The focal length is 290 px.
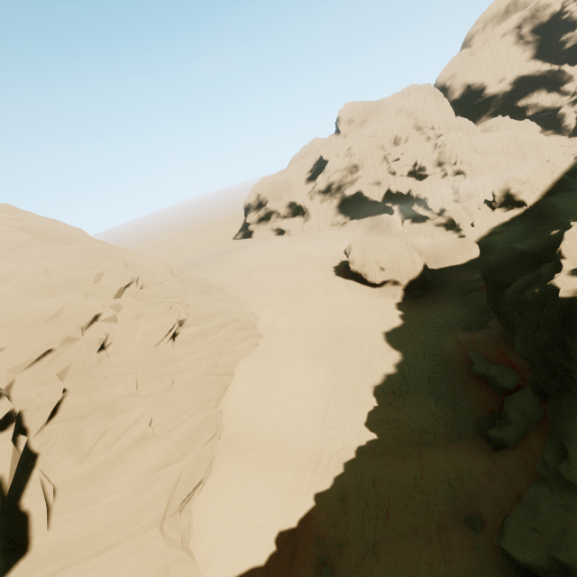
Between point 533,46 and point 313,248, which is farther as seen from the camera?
point 533,46

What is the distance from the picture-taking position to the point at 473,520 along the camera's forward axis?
11289 millimetres

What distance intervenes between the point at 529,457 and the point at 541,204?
1857 centimetres

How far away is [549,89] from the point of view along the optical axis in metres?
68.7

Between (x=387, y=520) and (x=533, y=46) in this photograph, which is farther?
(x=533, y=46)

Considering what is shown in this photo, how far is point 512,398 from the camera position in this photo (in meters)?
15.8

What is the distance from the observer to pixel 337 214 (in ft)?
227

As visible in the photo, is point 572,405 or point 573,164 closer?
point 572,405

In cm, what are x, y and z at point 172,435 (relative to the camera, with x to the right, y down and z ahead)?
(-492, 626, 1225)

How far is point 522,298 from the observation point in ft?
46.8

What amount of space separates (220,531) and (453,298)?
28622mm

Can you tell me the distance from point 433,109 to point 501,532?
83.7 m

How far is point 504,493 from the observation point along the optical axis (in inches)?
468

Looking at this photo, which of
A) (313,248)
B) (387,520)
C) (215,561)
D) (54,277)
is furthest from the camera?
(313,248)

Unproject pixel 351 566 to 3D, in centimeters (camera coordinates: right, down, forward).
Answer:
(235, 1042, 1080)

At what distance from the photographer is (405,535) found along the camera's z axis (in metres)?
11.6

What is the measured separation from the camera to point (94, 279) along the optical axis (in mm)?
15273

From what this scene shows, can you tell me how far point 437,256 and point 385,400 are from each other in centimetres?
2807

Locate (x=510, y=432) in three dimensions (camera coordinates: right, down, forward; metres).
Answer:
(11.01, 7.12, 14.29)

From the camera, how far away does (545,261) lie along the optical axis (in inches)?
634

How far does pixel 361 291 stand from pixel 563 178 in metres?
19.0

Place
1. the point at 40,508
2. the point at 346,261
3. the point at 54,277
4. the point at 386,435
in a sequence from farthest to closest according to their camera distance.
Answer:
the point at 346,261 → the point at 386,435 → the point at 54,277 → the point at 40,508

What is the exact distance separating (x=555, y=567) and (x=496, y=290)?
14811 millimetres
